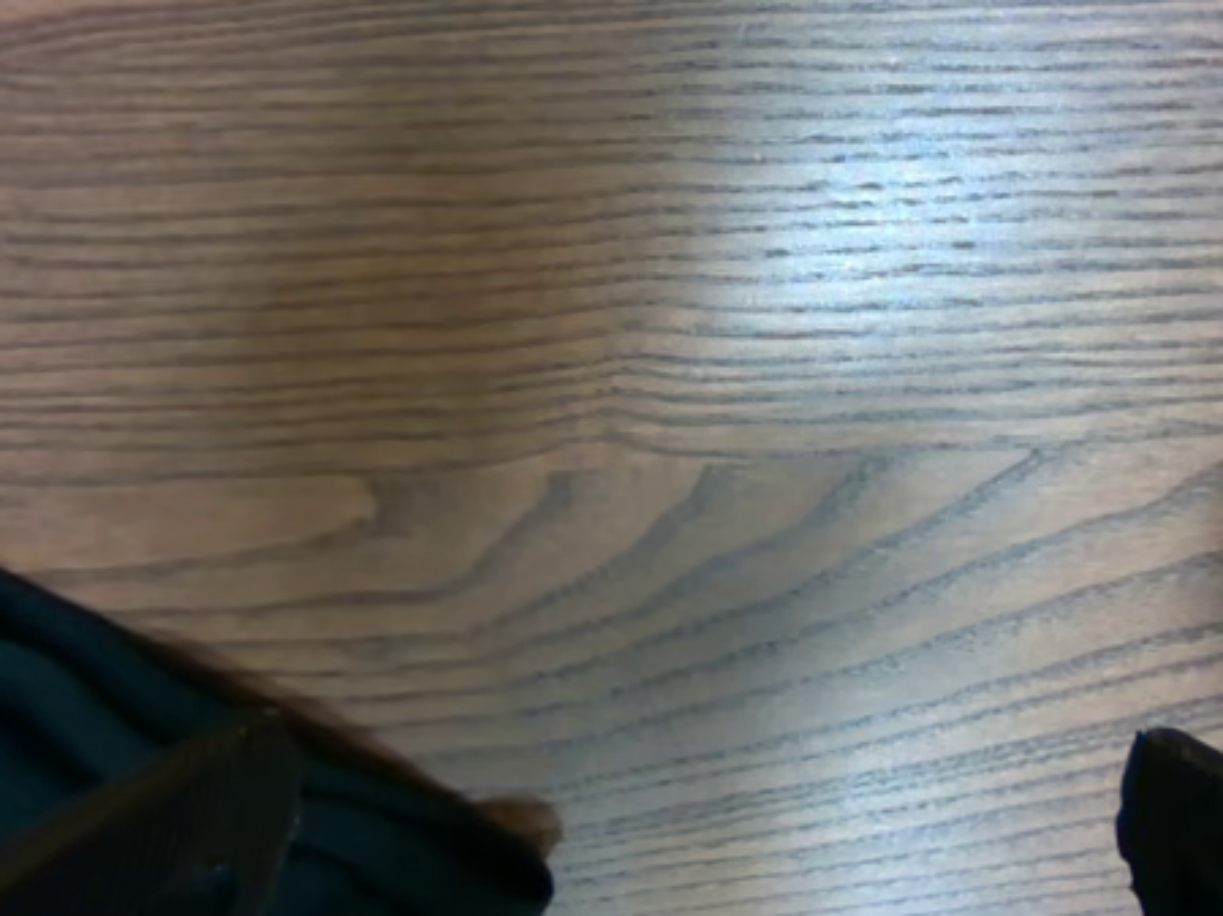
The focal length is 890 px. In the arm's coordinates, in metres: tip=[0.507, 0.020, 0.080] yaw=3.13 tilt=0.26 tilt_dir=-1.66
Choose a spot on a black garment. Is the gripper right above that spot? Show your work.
Black garment: at (14, 702)
Spot straight below the gripper: (702, 532)
Offset right in the picture ≈ -0.135 m
Offset up in the picture ≈ -0.033 m
Picture right, in the arm's axes = (cos(yaw), sin(yaw)) = (cos(3.13), sin(3.13)) = (-1.000, 0.012)
Picture up, in the arm's axes = (-sin(yaw), cos(yaw)) = (-0.012, -1.000)
Move = offset right * picture right + offset up * picture up = -0.135 * (-1.000, 0.012) + (-0.033) * (-0.012, -1.000) = (0.135, 0.031) m
Target = tip + move = (0.507, 0.020) + (0.135, 0.031) = (0.642, 0.051) m
Length of the move = sqrt(0.135^2 + 0.031^2) = 0.139 m
Lined up (within 0.02 m)? 0.139 >= 0.02, so no
